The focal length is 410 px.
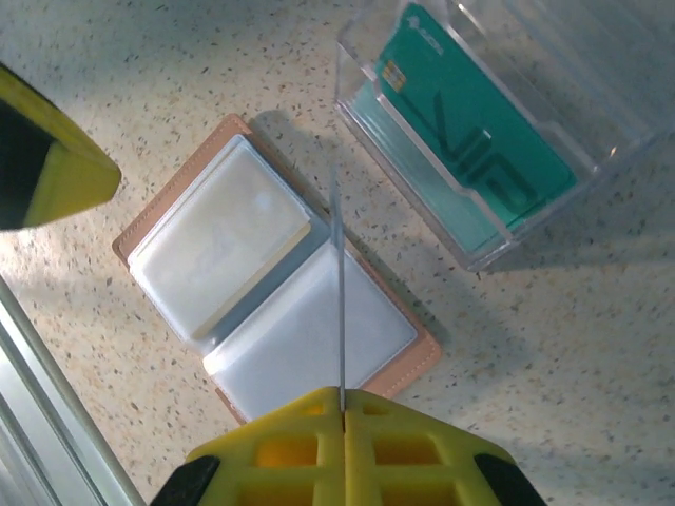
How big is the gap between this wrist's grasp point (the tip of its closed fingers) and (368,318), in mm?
96

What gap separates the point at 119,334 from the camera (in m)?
0.237

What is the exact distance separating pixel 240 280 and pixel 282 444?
0.457 feet

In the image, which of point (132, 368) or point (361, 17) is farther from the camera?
point (132, 368)

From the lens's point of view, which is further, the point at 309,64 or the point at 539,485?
the point at 309,64

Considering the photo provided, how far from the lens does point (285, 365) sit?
19.8 centimetres

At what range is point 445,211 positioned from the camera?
174 mm

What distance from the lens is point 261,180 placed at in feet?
0.657

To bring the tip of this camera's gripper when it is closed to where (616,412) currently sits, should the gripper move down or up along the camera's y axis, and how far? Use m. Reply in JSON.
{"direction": "down", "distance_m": 0.031}

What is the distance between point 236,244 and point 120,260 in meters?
0.078

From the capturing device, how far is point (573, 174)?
136mm

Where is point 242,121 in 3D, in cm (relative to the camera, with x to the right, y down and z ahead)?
(-5.0, -7.0, 21.3)

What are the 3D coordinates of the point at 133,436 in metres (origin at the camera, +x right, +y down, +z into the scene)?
(-0.118, 0.103, 0.234)

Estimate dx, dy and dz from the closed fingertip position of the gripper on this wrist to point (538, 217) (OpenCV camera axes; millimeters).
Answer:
(73, -49, 61)

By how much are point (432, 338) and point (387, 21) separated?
5.93 inches

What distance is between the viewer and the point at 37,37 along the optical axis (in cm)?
25.2

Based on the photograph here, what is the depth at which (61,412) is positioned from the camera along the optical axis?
245 mm

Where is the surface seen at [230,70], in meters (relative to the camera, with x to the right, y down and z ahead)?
(-0.058, -0.100, 0.218)

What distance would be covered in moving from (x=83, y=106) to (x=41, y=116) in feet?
0.370

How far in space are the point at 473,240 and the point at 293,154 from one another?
98 mm

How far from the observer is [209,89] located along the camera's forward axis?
221 millimetres

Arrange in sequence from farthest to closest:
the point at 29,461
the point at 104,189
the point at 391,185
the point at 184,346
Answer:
the point at 29,461, the point at 184,346, the point at 391,185, the point at 104,189

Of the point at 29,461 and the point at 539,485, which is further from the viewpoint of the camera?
the point at 29,461

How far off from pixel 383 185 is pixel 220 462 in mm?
156

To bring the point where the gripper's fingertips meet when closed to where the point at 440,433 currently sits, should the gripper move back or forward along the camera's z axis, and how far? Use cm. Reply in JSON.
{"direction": "back", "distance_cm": 2.4}

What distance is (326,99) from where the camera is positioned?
204 mm

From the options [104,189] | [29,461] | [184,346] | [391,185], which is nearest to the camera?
[104,189]
